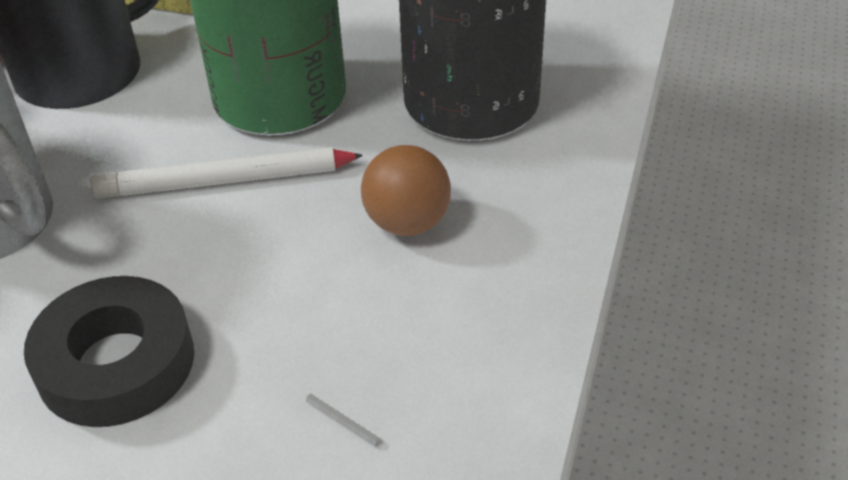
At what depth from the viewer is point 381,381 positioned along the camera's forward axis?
1.446ft

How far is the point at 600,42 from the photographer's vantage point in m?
0.609

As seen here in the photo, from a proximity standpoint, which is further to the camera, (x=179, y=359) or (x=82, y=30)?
(x=82, y=30)

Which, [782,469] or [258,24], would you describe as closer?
[258,24]

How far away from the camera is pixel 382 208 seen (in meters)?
0.476

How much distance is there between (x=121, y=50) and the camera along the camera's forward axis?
0.577m

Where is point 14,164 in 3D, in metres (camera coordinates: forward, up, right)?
(0.434, 0.031, -0.170)

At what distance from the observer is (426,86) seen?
529 mm

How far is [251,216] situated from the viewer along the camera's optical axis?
513 mm

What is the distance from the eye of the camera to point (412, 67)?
1.740ft

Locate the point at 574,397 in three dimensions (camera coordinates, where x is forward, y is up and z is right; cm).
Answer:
(43.2, -6.5, 6.2)

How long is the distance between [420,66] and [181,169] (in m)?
0.130

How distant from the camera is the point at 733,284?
1326 mm

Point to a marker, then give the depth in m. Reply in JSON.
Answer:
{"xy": [219, 172], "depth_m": 0.522}

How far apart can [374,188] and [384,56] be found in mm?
153

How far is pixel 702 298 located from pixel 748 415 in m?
0.178

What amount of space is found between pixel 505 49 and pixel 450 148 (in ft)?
0.213
